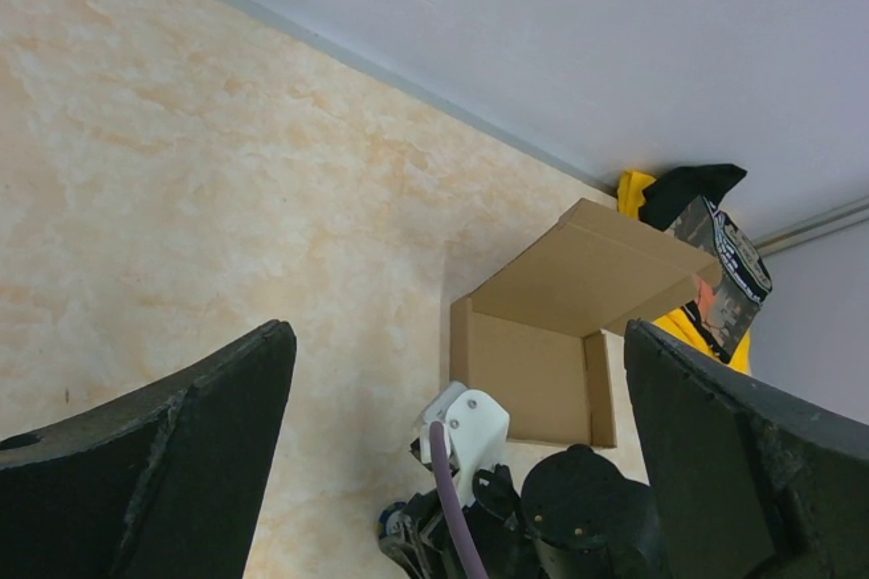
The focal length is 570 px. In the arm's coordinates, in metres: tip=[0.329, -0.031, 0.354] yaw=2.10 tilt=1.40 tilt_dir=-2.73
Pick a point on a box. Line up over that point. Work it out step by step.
Box: at (606, 270)
Where the gripper would land: (185, 478)
Gap right in the picture: about 0.318 m
Gap up in the picture: about 0.203 m
Picture right, in the arm's axes = (cos(yaw), sin(yaw)) = (cos(2.10), sin(2.10)) = (-0.505, 0.863)
Picture up, in the arm's axes = (-sin(yaw), cos(yaw)) = (-0.863, -0.505)
Move = gap right * picture right + gap up * picture up = 0.318 * (-0.505, 0.863) + 0.203 * (-0.863, -0.505) = (-0.336, 0.172) m
Goal = tip + move = (0.329, -0.031) + (-0.336, 0.172) = (-0.007, 0.141) m
Distance to move = sqrt((-0.336)^2 + 0.172^2) = 0.377 m
Lined up to begin with (within 0.02 m)? 0.377 >= 0.02, so no
